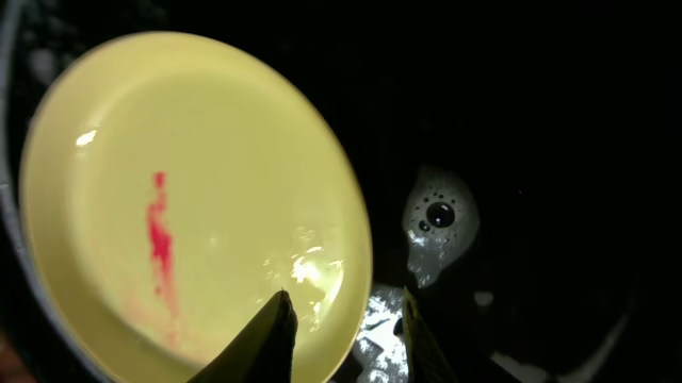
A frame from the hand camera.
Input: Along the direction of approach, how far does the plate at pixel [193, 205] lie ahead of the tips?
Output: around 0.082 metres
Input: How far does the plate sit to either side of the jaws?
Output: left by 0.073 metres
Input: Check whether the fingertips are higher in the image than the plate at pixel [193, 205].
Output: no
